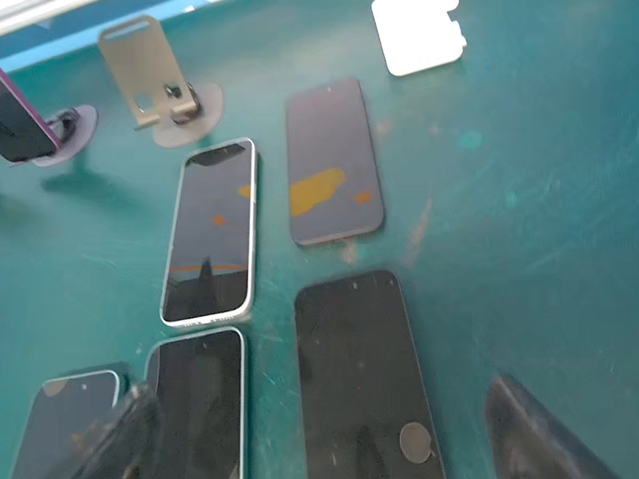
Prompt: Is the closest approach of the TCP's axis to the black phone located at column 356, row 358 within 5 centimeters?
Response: nope

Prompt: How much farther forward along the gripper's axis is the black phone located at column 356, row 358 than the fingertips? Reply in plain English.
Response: Approx. 9.1 centimeters.

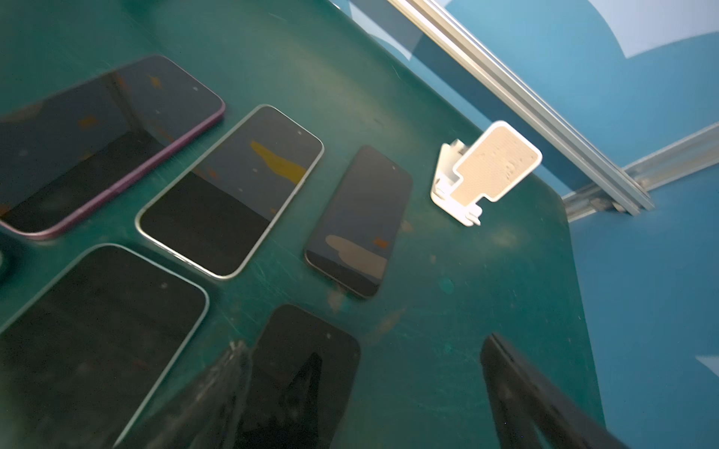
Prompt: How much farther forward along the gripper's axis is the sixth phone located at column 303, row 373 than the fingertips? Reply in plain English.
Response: Approx. 3.9 centimeters.

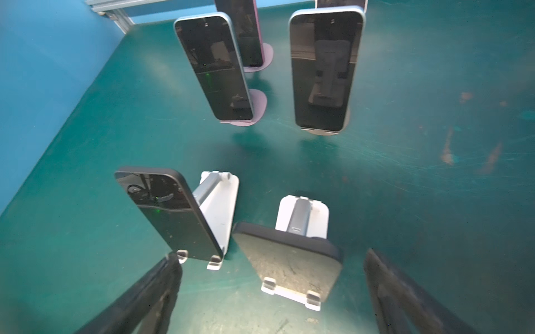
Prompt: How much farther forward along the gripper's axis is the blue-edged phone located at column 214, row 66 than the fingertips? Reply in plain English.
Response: Approx. 21.3 centimeters.

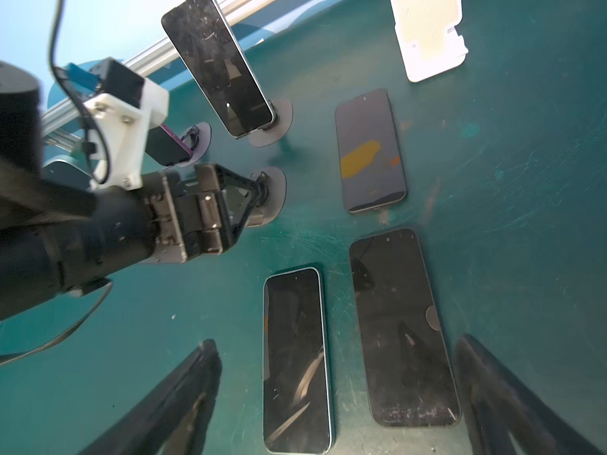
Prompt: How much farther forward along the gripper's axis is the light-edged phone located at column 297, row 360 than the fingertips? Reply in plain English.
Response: Approx. 10.2 centimeters.

